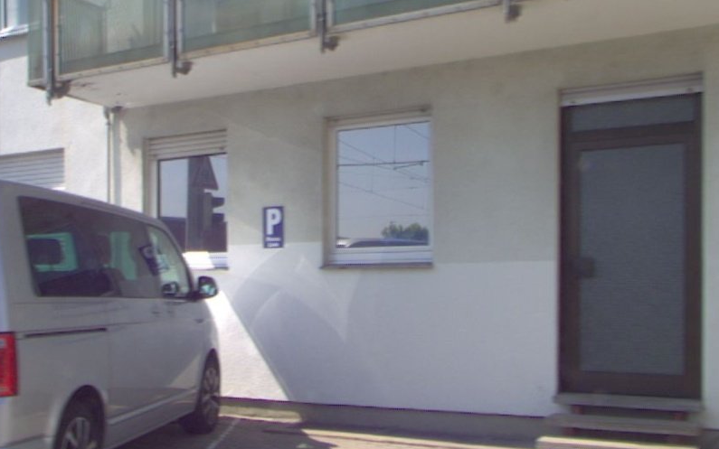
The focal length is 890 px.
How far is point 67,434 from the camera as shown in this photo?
4807 millimetres

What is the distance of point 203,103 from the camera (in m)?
9.29

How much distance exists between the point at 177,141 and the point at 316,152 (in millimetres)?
1741

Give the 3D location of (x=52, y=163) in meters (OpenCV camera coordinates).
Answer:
(-3.66, -0.70, 10.29)

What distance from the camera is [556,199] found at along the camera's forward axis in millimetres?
7711

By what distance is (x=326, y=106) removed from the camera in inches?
341

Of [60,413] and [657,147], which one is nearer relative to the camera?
[60,413]

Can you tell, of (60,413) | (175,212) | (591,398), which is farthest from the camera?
(175,212)

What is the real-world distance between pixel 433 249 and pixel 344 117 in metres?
1.52

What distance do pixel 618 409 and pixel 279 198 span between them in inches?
144

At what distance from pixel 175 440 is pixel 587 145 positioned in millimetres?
4217

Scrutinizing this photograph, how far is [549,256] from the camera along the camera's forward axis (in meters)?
7.69

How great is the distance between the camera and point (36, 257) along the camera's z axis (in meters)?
4.56

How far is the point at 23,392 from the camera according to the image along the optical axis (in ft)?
14.2

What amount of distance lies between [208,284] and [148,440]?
4.56 ft

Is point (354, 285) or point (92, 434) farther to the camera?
point (354, 285)

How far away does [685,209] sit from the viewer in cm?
745

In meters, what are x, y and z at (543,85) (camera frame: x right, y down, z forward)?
(1.51, -1.11, 7.82)

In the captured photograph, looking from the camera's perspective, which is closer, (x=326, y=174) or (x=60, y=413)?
(x=60, y=413)

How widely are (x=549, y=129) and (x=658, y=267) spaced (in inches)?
55.2

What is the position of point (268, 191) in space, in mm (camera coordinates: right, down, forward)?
(-931, -325, 8905)

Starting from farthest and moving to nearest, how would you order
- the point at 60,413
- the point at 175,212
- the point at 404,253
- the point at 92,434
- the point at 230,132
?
the point at 175,212 > the point at 230,132 > the point at 404,253 > the point at 92,434 > the point at 60,413

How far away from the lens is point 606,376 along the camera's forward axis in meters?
7.60
